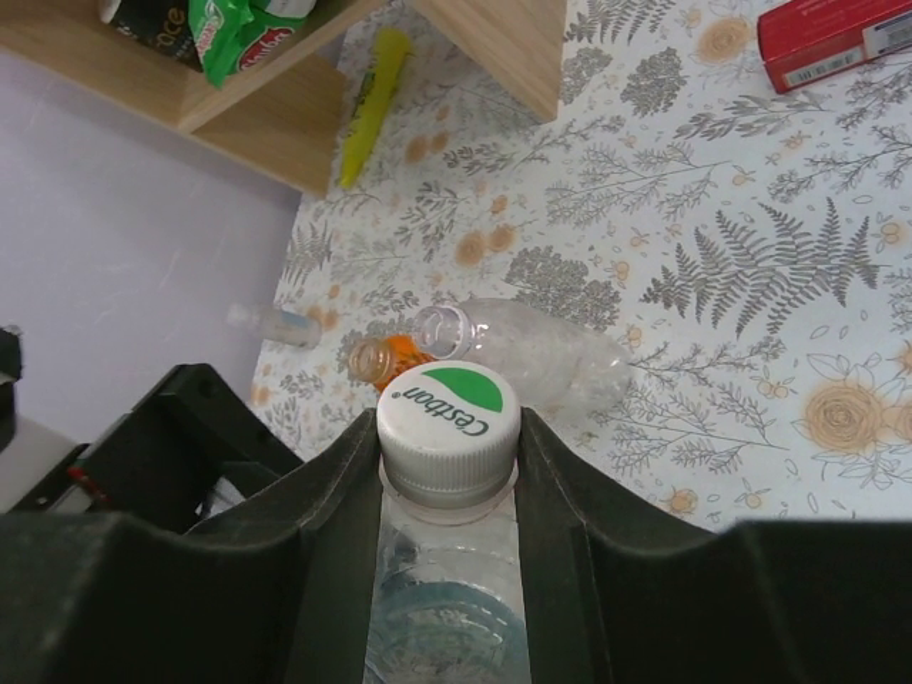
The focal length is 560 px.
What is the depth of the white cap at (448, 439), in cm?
14.1
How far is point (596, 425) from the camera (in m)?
0.46
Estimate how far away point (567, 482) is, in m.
0.09
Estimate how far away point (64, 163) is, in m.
0.67
